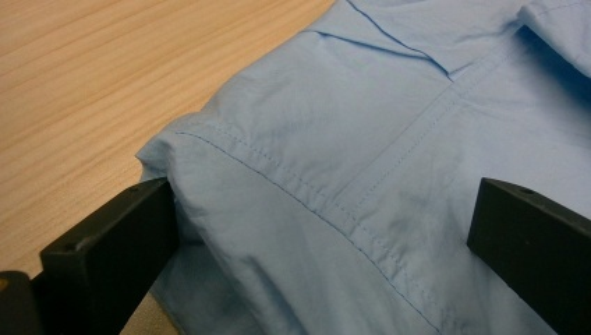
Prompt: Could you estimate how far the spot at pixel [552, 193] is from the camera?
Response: The spot at pixel [552, 193] sits about 0.093 m away.

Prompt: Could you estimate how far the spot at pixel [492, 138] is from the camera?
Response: The spot at pixel [492, 138] sits about 0.101 m away.

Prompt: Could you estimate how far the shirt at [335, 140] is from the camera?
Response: The shirt at [335, 140] sits about 0.095 m away.

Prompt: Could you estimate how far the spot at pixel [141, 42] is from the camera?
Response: The spot at pixel [141, 42] sits about 0.138 m away.

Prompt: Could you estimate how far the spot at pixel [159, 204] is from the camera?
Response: The spot at pixel [159, 204] sits about 0.077 m away.

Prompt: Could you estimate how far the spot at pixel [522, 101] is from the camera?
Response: The spot at pixel [522, 101] sits about 0.109 m away.

